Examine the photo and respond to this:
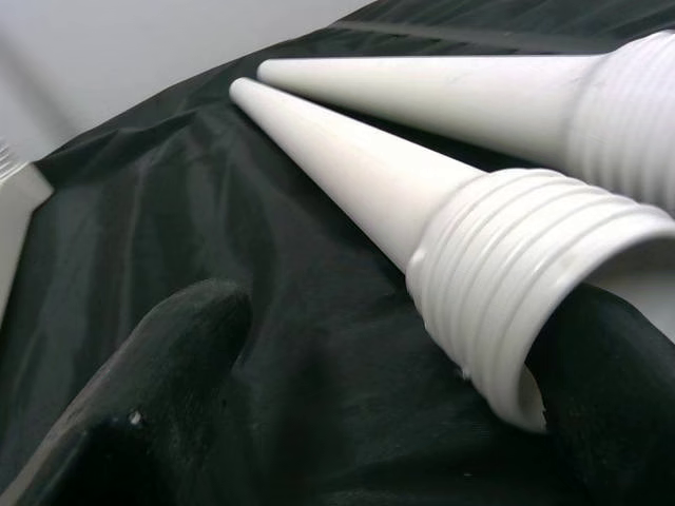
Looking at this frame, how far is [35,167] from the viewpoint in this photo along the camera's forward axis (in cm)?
46.0

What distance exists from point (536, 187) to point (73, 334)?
20.3 centimetres

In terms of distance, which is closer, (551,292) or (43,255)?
(551,292)

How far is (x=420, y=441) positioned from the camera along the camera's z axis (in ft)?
0.317

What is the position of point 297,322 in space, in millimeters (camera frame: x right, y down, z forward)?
(-13, 24, 140)

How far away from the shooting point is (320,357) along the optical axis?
0.127 metres

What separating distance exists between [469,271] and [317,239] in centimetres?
10.5

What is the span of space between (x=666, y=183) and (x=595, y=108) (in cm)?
2.6

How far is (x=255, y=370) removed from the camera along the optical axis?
130 mm

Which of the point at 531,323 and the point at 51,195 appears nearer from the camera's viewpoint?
the point at 531,323

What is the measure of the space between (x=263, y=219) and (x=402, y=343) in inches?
4.14

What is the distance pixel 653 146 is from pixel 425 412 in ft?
0.247

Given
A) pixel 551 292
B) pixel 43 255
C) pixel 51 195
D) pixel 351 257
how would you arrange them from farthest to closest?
pixel 51 195 → pixel 43 255 → pixel 351 257 → pixel 551 292

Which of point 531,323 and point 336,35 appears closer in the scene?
point 531,323

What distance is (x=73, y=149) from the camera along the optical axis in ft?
1.494

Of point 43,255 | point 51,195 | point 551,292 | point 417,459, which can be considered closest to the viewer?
point 551,292

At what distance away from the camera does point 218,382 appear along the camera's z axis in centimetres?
8.0

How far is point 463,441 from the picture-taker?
0.089 m

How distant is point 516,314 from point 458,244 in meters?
0.018

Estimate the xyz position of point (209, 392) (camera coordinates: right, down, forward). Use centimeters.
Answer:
(-2.2, 2.6, 7.5)

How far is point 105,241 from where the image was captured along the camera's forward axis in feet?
0.865

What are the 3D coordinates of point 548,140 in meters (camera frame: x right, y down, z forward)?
(0.058, -0.029, 0.115)

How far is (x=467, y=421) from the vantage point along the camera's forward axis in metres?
0.093
